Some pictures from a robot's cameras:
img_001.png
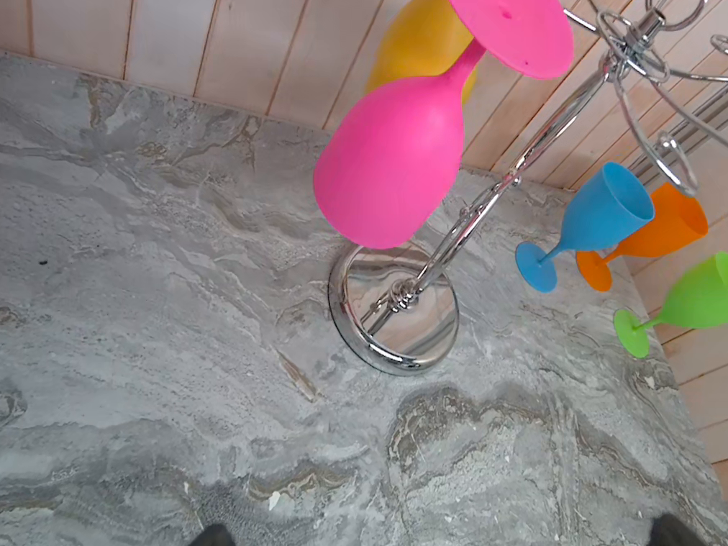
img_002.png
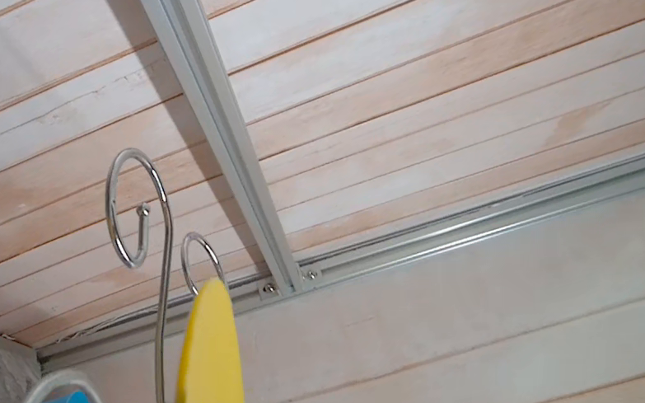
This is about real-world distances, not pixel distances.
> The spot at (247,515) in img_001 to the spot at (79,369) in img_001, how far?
About 15.2 cm.
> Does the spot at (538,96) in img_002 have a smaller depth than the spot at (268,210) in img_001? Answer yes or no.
No.
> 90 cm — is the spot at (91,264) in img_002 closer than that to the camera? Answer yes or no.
Yes.
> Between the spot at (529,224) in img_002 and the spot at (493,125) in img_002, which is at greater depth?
The spot at (529,224) in img_002.
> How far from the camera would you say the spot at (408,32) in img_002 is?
About 47.7 cm.
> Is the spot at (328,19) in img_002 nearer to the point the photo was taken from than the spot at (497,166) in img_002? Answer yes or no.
Yes.
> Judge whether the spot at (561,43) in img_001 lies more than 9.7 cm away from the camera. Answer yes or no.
Yes.
